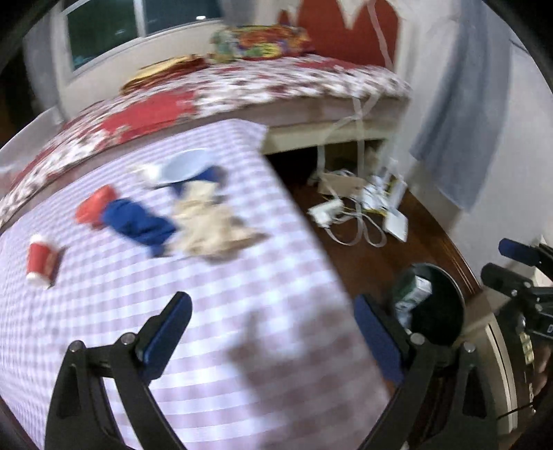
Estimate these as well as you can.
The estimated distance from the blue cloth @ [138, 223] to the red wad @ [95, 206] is 98 millimetres.
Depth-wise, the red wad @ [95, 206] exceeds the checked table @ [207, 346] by 64 millimetres.
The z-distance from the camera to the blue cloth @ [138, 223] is 242 millimetres.
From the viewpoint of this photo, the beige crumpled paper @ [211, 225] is 205 millimetres away.
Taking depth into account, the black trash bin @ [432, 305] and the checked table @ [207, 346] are 619 millimetres apart.
